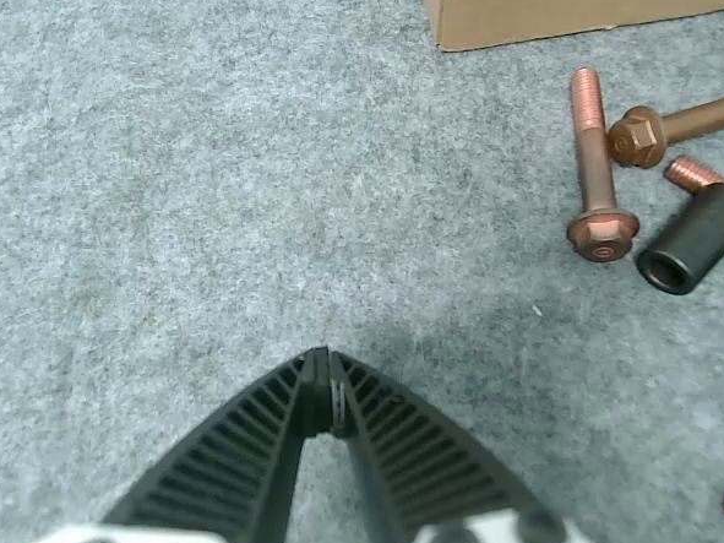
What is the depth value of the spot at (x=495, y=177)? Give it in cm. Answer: 19 cm
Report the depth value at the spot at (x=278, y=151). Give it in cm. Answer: 20 cm
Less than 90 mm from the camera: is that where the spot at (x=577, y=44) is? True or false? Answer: False
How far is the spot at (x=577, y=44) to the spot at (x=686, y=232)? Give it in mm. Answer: 92 mm
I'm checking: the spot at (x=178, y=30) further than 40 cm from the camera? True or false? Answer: False
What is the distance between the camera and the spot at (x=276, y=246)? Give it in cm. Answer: 19 cm
